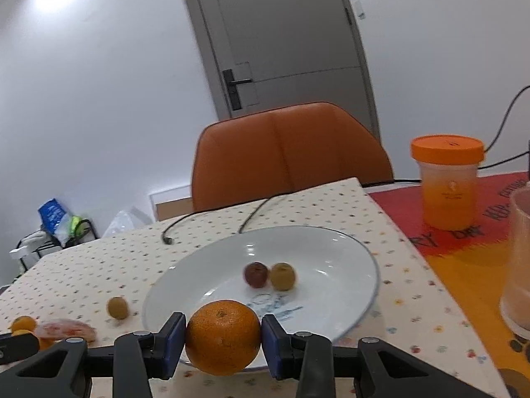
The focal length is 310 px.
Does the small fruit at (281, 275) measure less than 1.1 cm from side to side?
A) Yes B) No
B

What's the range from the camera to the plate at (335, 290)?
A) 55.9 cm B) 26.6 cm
B

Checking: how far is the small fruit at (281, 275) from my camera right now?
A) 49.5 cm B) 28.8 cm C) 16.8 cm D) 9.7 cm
B

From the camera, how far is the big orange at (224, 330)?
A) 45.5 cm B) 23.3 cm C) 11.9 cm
C

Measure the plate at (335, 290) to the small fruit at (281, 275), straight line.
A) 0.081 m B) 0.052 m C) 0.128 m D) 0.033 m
B

